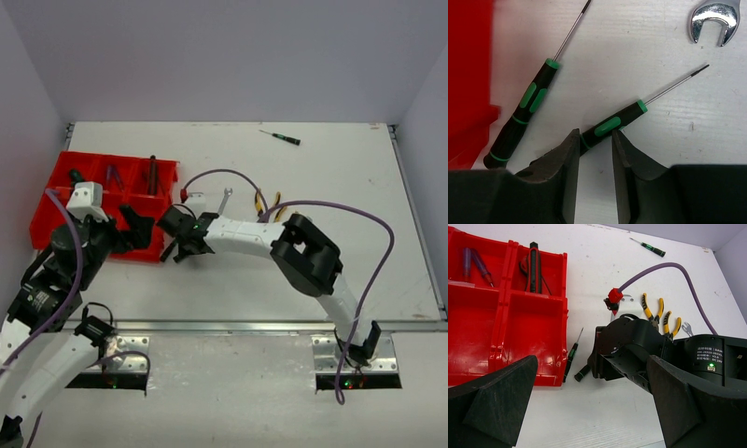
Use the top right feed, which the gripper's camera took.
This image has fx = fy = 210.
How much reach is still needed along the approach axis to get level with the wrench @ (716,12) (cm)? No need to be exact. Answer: 5 cm
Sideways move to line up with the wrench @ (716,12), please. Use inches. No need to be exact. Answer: right by 3 in
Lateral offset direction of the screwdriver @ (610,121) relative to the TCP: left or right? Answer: right
